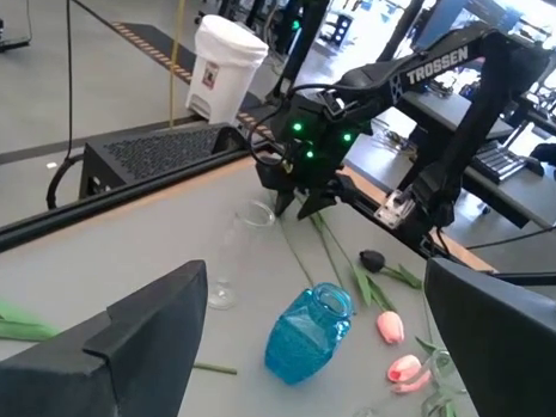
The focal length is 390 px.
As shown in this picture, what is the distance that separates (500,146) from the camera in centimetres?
142.6

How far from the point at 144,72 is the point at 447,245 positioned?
8.864 feet

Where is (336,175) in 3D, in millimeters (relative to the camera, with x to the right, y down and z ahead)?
(100, -57, 666)

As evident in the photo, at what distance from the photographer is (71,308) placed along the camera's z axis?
1.348 feet

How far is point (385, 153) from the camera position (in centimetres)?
353.2

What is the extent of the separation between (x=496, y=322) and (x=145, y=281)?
0.457 meters

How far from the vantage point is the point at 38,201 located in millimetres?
1568

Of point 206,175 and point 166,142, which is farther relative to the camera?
point 166,142

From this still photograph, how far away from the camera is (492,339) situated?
0.076 meters

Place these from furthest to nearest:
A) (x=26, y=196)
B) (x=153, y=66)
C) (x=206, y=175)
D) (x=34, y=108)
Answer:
1. (x=153, y=66)
2. (x=34, y=108)
3. (x=26, y=196)
4. (x=206, y=175)

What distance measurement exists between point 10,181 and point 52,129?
46.2 cm

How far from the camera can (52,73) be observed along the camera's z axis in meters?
2.361

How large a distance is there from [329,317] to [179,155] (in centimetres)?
93.6

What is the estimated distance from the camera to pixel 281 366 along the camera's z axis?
1.413 ft

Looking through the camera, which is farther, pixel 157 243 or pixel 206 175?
pixel 206 175

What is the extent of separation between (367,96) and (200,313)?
0.495 m

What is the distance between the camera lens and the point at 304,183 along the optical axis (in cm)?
63.4

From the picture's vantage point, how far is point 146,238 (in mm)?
531

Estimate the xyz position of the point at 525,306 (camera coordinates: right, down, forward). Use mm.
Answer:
(47, 19, 73)

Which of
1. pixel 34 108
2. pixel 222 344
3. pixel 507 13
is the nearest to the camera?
pixel 222 344

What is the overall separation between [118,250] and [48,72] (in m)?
2.386

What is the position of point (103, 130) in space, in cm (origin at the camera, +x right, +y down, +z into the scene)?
(-95.8, -42.6, 212.5)

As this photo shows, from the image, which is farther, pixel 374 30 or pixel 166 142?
pixel 374 30
